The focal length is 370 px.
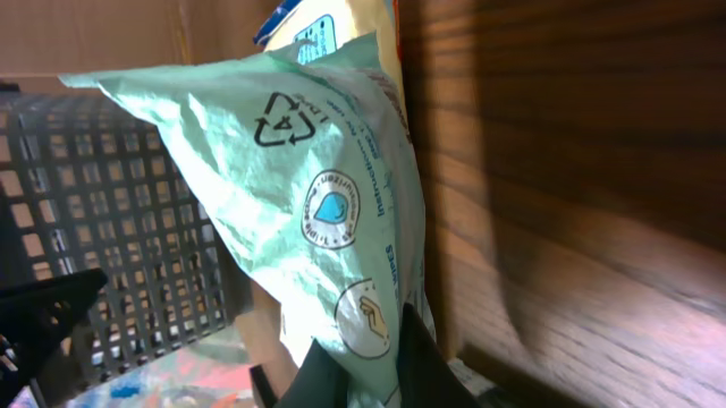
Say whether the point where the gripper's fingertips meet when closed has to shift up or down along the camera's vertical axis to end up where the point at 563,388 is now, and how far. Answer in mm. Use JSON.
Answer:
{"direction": "down", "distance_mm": 24}

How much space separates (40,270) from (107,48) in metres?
0.60

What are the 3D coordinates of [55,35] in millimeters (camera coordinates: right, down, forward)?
(-630, -345, 754)

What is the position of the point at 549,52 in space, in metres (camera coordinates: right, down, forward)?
(0.053, -0.041, 0.101)

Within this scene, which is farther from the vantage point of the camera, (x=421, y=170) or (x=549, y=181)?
(x=421, y=170)

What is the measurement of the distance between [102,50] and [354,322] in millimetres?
977

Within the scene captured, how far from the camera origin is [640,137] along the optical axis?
86 millimetres

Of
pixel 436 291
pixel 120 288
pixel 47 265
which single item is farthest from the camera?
pixel 120 288

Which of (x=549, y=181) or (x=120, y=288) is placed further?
(x=120, y=288)

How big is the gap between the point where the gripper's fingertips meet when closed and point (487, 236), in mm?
64

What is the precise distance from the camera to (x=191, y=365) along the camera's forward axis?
0.99m

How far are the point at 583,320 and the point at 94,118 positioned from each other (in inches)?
19.74

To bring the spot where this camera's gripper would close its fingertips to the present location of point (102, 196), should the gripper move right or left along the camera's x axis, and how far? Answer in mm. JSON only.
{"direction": "left", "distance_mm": 297}

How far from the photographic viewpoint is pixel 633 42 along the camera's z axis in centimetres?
8.4

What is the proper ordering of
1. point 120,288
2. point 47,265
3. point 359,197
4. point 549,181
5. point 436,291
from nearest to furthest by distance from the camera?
point 359,197, point 549,181, point 436,291, point 47,265, point 120,288

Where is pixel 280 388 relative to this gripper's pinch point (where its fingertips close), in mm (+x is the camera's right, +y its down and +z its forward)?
(-114, 234, 434)

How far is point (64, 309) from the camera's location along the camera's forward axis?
0.24 meters

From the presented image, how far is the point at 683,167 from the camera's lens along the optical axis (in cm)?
8.0

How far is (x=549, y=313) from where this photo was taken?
116 millimetres

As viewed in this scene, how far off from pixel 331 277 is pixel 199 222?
0.47 m

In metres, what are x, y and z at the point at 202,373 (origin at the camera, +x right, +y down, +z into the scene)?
(-0.433, 0.472, 1.006)

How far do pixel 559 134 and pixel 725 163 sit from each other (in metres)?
0.04

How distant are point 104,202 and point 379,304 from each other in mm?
462

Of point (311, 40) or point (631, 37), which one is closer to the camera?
point (631, 37)

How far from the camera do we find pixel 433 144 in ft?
0.49

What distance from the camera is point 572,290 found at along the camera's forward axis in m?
0.11

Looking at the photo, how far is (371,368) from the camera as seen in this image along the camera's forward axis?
0.07m
